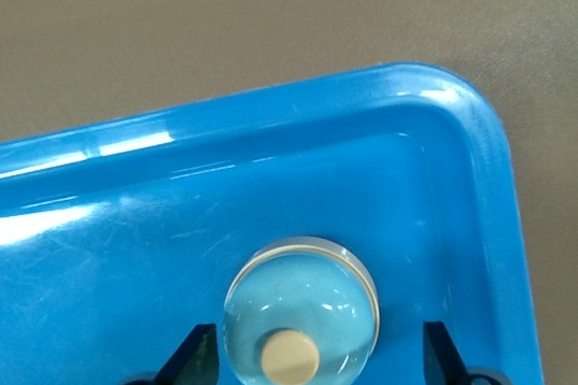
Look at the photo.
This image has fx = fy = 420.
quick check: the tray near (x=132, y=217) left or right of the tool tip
Left
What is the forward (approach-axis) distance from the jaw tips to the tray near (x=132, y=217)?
2.0cm
